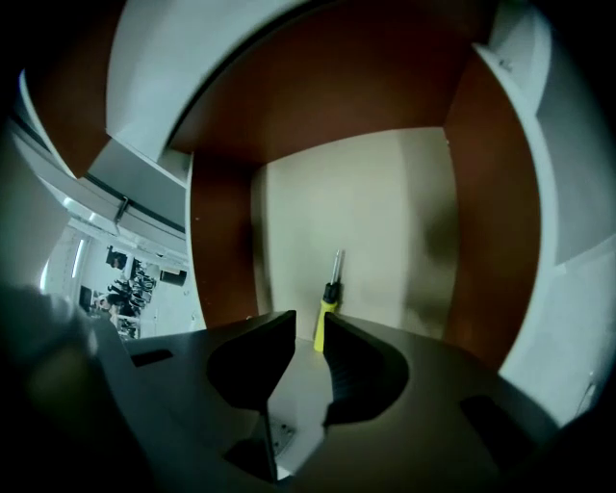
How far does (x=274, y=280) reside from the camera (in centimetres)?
22.3

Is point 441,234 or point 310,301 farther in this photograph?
point 310,301

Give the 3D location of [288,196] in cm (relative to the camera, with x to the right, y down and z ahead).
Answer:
(-2.9, -6.7, 19.9)

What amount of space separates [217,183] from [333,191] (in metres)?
0.161

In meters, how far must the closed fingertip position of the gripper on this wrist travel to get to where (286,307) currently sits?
0.124

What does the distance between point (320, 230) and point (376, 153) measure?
113 millimetres

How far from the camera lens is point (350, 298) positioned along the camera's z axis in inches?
6.66

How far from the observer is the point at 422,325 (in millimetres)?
129

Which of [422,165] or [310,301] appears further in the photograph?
[310,301]

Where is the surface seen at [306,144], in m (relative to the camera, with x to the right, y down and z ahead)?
(-0.003, -0.129, 0.168)

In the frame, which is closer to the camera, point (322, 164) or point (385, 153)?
point (385, 153)

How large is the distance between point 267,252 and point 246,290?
0.071 metres

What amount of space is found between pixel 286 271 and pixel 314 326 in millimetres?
93

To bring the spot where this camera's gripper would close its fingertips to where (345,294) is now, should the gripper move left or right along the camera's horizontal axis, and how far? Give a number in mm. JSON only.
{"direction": "right", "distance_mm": 52}

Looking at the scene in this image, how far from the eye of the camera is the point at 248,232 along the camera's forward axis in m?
0.231

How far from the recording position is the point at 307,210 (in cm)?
18.7

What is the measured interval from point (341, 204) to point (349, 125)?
0.294 ft

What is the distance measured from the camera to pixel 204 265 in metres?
0.163

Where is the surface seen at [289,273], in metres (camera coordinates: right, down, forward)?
(-0.029, 0.044, 0.210)

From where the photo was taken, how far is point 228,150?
15.8 centimetres

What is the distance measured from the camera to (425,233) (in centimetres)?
12.4

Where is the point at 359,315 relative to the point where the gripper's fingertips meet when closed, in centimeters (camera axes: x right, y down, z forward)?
(7.0, 3.5, 5.8)

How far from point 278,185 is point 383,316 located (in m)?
0.224

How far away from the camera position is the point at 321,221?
0.586 ft

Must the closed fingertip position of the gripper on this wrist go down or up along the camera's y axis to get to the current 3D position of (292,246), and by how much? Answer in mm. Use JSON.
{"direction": "up", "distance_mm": 51}
